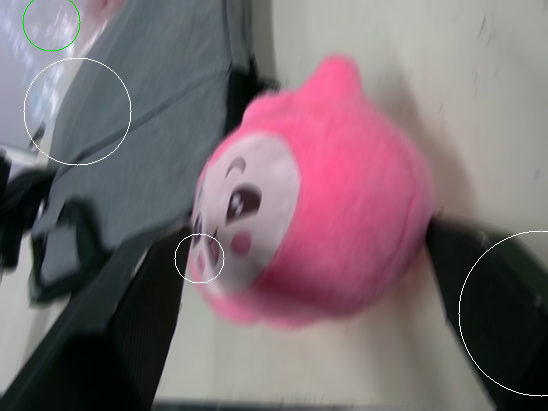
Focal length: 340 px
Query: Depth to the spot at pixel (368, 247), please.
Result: 8.2 centimetres
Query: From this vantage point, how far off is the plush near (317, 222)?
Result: 8.3 centimetres
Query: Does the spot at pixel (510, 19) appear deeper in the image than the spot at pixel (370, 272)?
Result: yes
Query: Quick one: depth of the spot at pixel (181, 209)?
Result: 17.3 centimetres
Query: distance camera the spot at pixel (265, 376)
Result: 15.2 centimetres
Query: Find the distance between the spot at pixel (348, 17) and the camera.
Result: 17.6 centimetres
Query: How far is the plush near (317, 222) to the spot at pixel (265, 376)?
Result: 10.2 centimetres
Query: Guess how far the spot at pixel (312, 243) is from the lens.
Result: 8.3 centimetres
